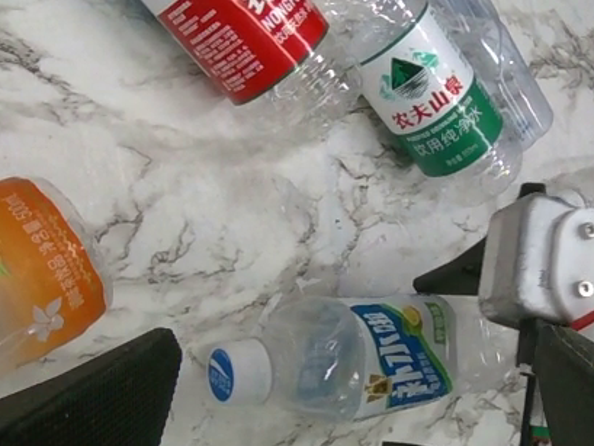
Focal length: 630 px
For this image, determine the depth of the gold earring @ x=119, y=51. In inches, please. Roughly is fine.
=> Gold earring not visible
